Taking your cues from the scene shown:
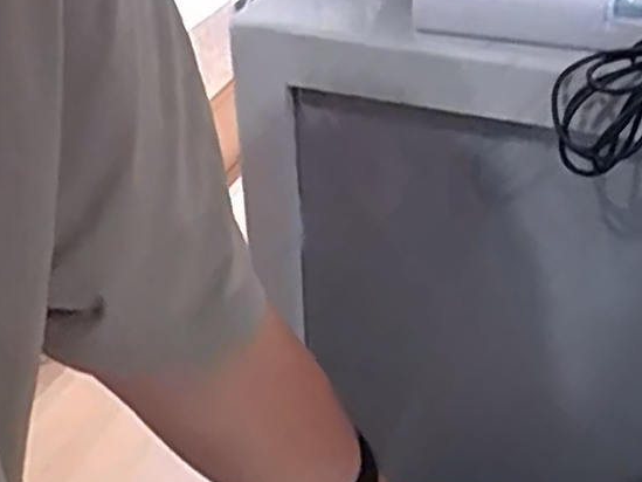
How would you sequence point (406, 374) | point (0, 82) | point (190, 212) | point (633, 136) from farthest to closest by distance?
point (406, 374)
point (633, 136)
point (190, 212)
point (0, 82)

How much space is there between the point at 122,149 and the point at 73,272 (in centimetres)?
4.5

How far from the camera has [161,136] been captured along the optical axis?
31.3 cm

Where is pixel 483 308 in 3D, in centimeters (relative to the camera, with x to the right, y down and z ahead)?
(10.5, 4.3, 56.6)

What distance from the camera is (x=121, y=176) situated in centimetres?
29.5

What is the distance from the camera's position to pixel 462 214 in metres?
0.533

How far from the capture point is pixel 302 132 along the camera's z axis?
53.4 centimetres

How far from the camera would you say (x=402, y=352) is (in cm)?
59.7

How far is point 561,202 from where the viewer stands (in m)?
0.498

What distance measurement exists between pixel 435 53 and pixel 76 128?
245mm

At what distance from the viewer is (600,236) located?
502 mm

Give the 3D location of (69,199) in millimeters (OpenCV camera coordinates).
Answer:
(-79, -13, 289)

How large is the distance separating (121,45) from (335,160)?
26.9cm

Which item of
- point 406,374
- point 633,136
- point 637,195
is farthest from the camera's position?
point 406,374

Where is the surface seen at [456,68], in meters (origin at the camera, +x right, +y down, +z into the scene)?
(0.071, -0.090, 0.467)

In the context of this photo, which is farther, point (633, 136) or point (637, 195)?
point (637, 195)

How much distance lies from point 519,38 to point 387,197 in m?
0.132

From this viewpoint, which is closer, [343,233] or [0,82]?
[0,82]

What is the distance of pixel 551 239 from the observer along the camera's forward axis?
52.2cm

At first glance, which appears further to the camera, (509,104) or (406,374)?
(406,374)

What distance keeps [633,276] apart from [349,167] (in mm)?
181

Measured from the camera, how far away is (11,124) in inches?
10.23

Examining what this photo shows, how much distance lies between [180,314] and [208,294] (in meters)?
0.016
